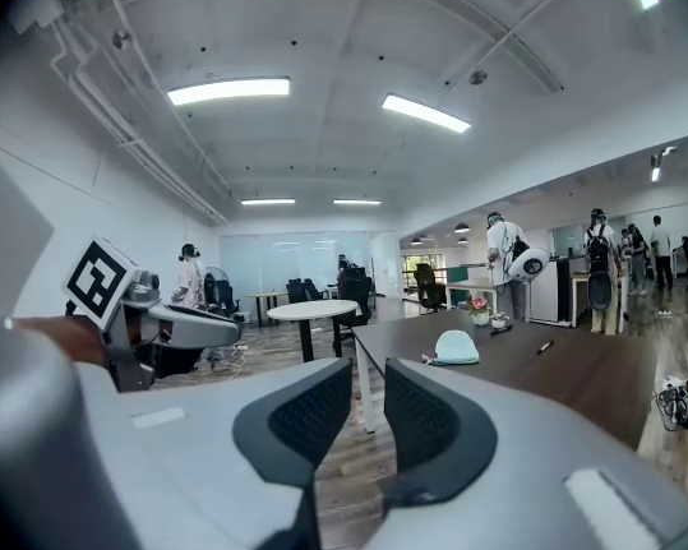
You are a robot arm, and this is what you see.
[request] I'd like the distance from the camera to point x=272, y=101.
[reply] 2.21m.
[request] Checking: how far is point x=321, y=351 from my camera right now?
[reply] 2.67m.
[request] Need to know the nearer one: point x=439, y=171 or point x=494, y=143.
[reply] Point x=494, y=143.
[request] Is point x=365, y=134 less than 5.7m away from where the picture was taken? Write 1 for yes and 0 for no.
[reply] 1
